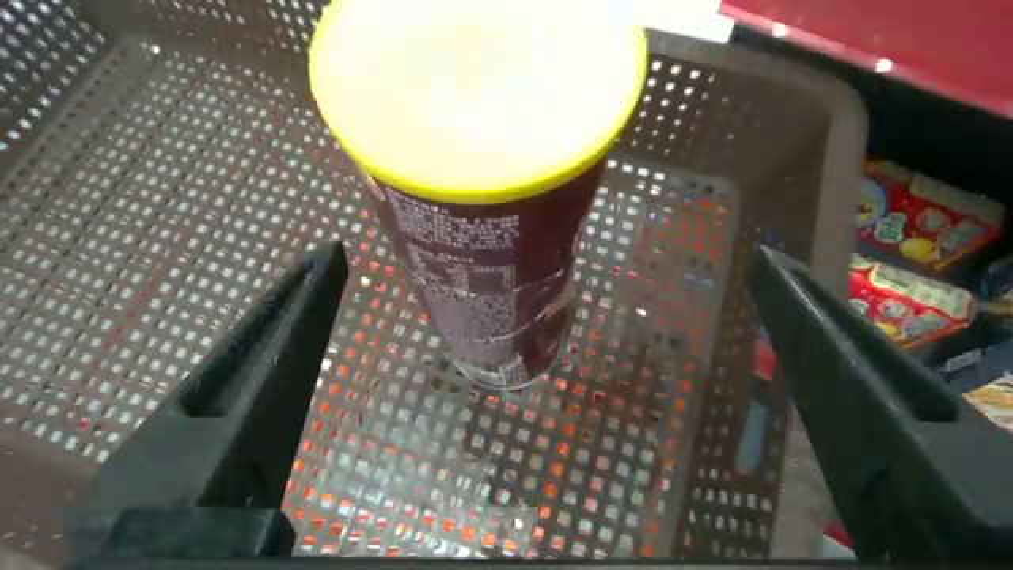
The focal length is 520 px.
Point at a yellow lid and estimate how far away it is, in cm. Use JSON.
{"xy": [477, 92], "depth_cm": 10.8}
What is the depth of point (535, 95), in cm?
10.8
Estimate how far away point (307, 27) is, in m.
0.336
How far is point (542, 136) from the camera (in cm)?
10.5
